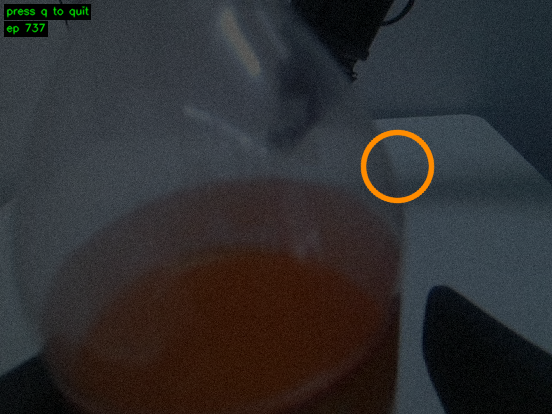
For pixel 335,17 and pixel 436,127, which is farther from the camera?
Pixel 436,127 is the farther one.

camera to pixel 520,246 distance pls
313mm.

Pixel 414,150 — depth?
It's about 478mm away.

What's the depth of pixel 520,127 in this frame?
Looks like 565mm.

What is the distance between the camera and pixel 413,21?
That's 516mm.

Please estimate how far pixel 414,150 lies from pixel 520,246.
Close to 188mm.

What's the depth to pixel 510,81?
Depth: 538mm.

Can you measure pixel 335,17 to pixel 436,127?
About 314mm apart.

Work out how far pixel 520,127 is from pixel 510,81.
Roughly 66mm.

